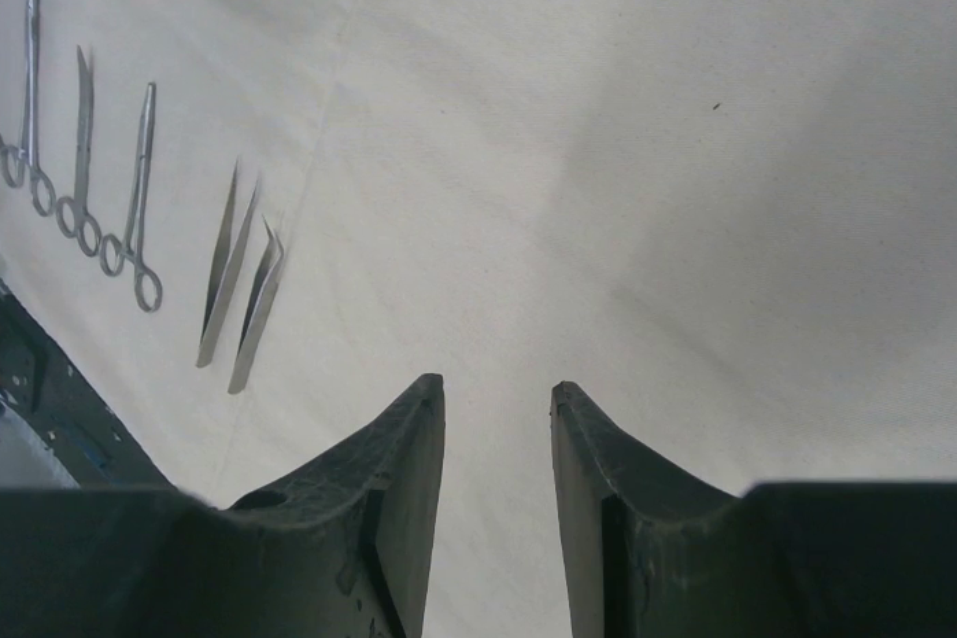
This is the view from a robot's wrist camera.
Operator: What's the distance between the gripper's fingertips and the tweezers near (225, 287) in mm?
Robot: 246 mm.
